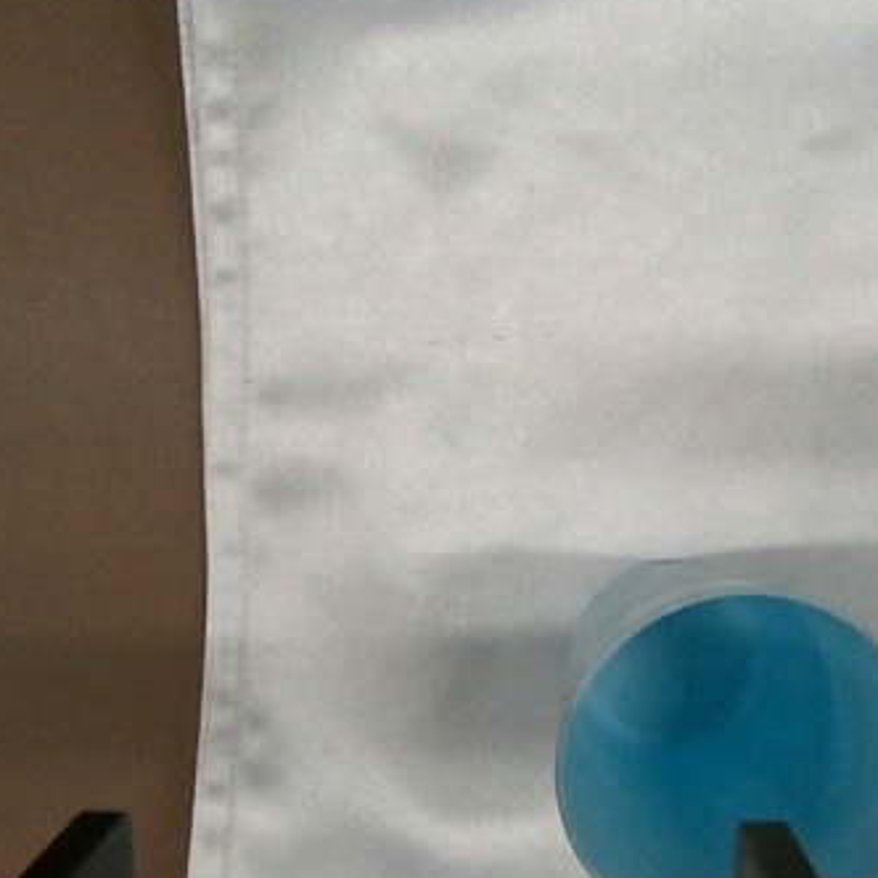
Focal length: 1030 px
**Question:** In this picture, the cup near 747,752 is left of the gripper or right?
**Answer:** Right

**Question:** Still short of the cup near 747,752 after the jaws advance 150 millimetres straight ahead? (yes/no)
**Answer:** No

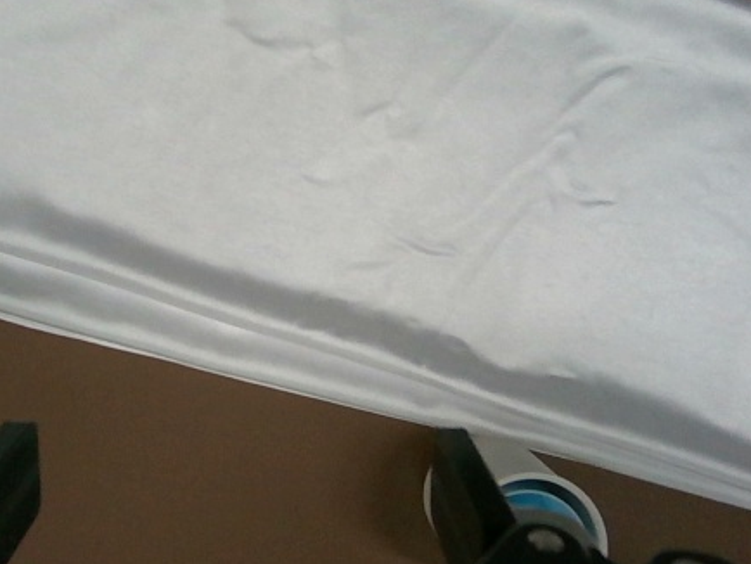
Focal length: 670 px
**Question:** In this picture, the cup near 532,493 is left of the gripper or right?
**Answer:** Right

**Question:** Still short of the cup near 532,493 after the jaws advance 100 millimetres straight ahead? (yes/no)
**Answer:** Yes

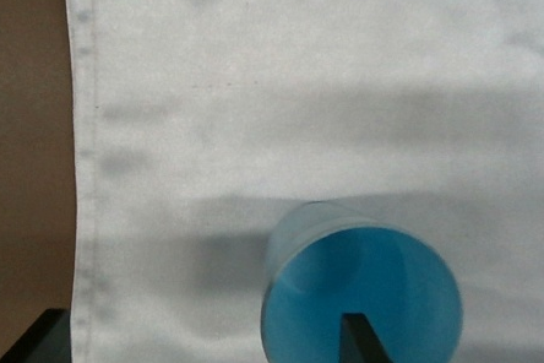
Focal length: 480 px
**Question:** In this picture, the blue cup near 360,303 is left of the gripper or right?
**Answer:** Right

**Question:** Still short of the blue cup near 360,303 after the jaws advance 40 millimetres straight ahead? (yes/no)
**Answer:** Yes

